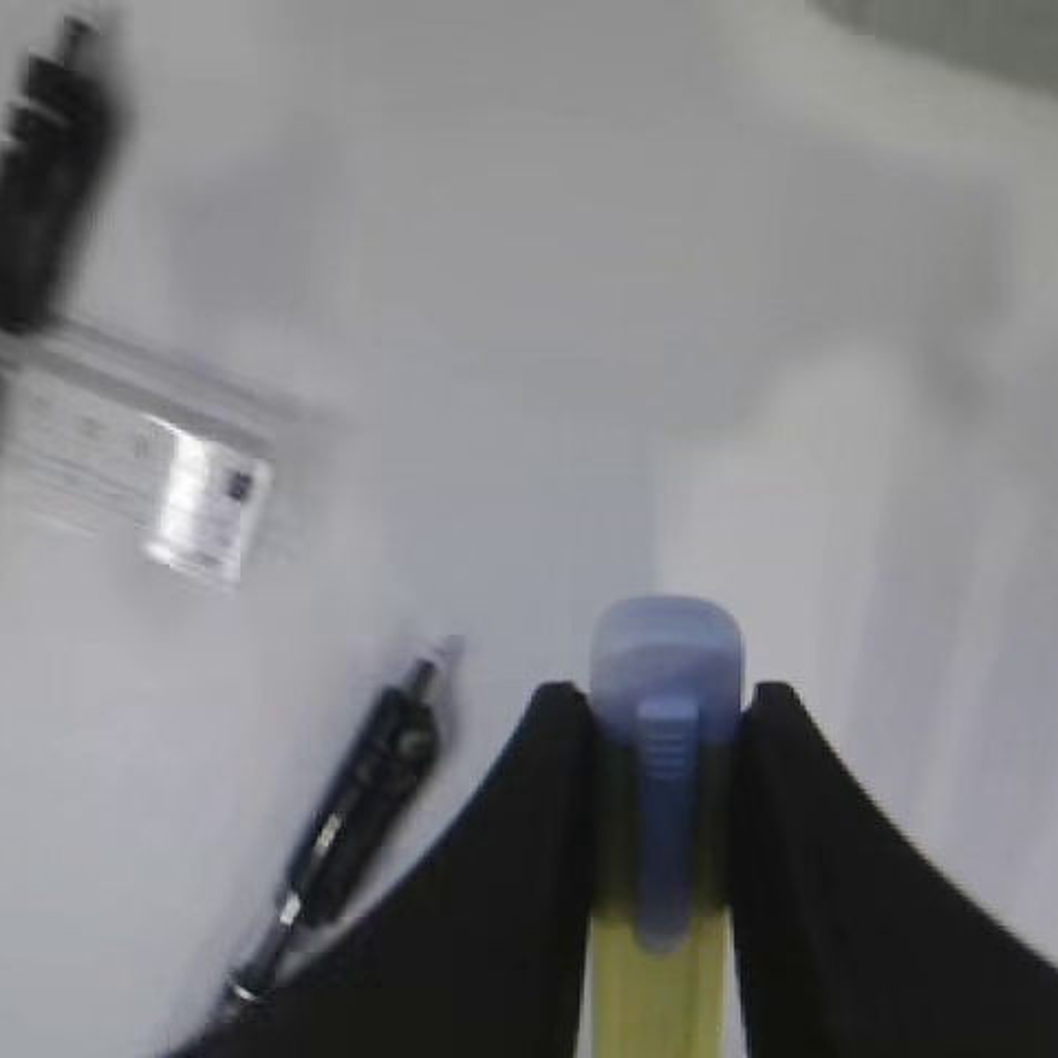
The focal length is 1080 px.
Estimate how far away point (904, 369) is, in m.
0.211
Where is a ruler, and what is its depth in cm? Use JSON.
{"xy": [135, 459], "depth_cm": 21.0}
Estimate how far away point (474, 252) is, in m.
0.209
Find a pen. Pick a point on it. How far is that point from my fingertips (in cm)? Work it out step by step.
Where the fingertips would meet: pixel (656, 713), depth: about 12.1 cm
Pen: pixel (340, 845), depth: about 21.6 cm
Forward = object depth - fingertip depth = 21.6 - 12.1 = 9.5 cm
Right of the fingertips: about -6.4 cm
Down from the fingertips: about 4.6 cm
Total distance = sqrt(forward^2 + right^2 + down^2) = sqrt(9.5^2 + (-6.4)^2 + 4.6^2) = 12.3 cm
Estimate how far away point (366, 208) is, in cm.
20.8
